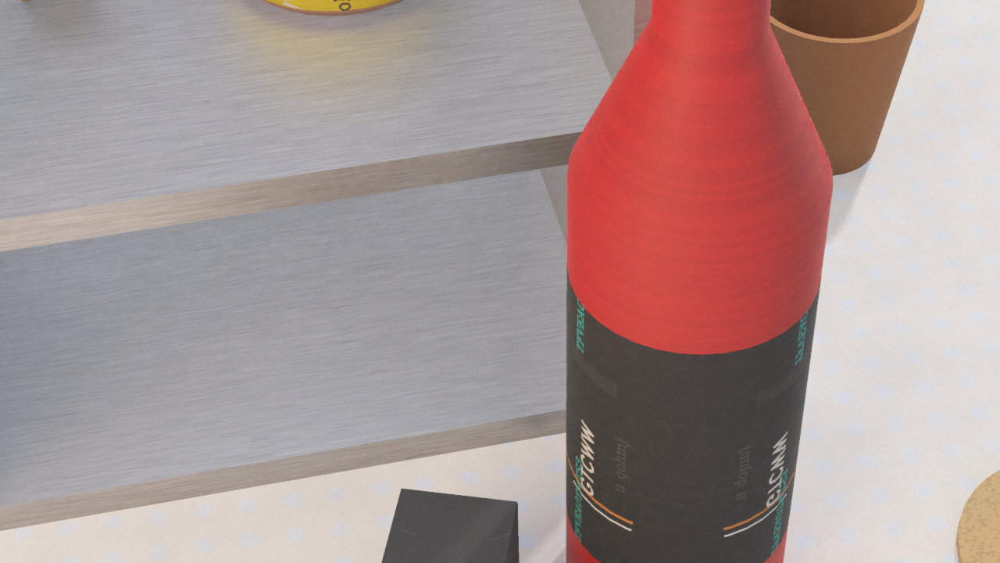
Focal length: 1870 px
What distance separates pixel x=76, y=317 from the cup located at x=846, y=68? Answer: 32.9 centimeters
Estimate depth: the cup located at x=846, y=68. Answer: 76.7 centimeters
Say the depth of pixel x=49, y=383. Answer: 72.0 centimeters
